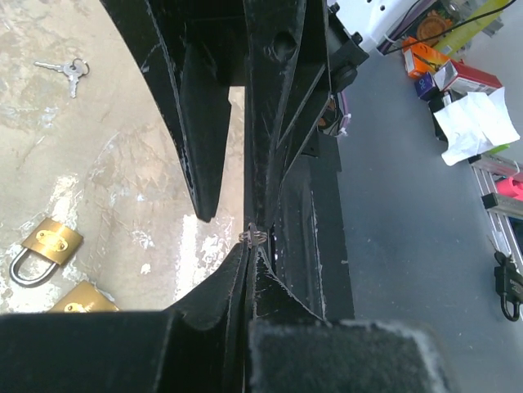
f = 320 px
The padlock at (x=51, y=241) measures 3.6 cm across.
The padlock at (x=51, y=241) sits 28.0 cm from the camera.
